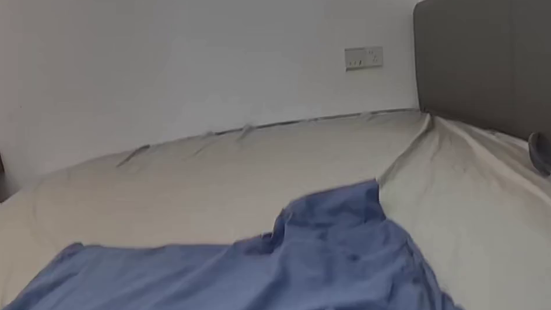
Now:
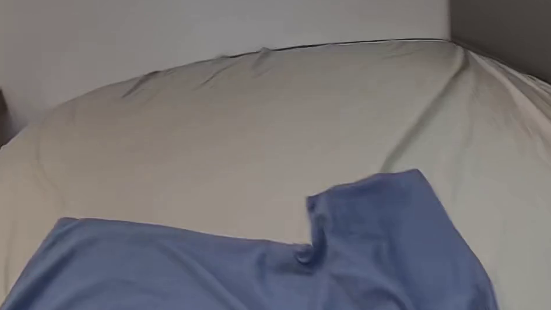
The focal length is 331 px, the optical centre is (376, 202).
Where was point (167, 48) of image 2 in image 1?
[158, 123]
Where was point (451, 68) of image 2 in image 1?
[417, 131]
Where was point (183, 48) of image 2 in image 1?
[173, 123]
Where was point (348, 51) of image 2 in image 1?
[324, 124]
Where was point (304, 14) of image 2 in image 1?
[284, 91]
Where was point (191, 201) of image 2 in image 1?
[180, 246]
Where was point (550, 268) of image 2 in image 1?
[501, 277]
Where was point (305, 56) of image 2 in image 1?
[285, 130]
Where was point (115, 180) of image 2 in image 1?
[110, 231]
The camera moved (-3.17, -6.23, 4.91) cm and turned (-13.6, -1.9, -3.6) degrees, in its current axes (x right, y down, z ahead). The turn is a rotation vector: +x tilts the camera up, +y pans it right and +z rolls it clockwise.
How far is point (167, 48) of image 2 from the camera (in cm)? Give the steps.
In image 1: (158, 123)
Lens distortion: too large to triangulate
Estimated depth ≈ 110.9 cm
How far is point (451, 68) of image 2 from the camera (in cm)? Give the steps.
In image 1: (417, 131)
Lens distortion: too large to triangulate
Estimated depth ≈ 91.6 cm
